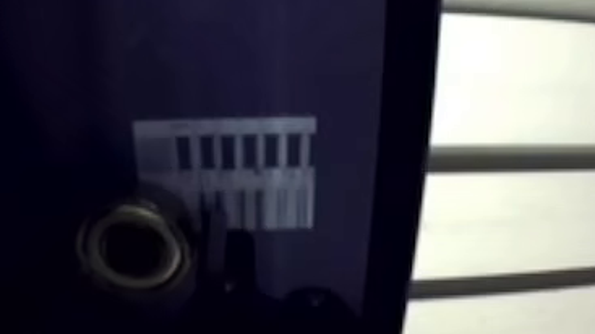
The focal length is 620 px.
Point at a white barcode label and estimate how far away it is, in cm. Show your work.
Location: (232, 164)
Endpoints: (140, 173), (313, 173)
Span in pixels = 313 - 140 = 173 px
Real span ≈ 4.9 cm
Depth = focal length * real span / span in pixels = 620 * 4.9 / 173 = 17.6 cm
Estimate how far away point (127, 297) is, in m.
0.192
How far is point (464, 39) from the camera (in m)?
0.165
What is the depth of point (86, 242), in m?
0.175
